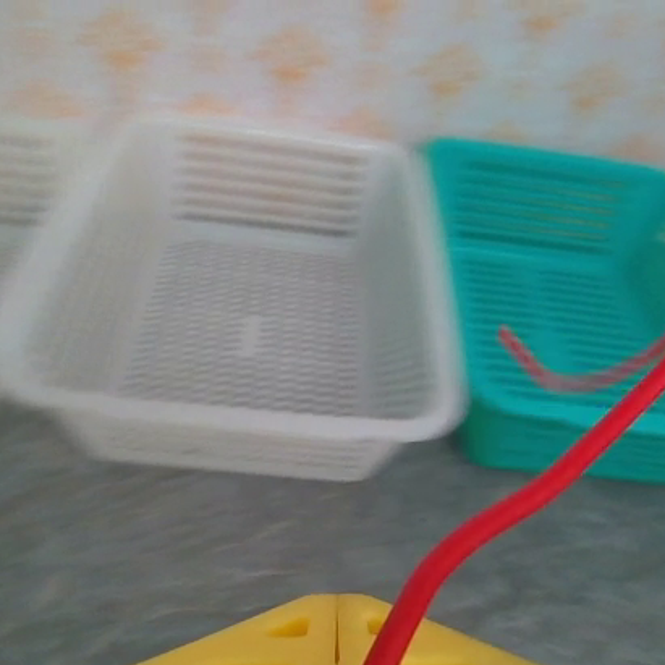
**Question:** quick one: does the teal basket at (x=580, y=251) move right or left to get to the white basket at (x=237, y=283)? Answer in JSON.
**Answer:** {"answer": "left"}

**Question:** From this view, does the white basket at (x=237, y=283) appear narrower than 0.6 m? Answer in JSON.
**Answer:** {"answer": true}

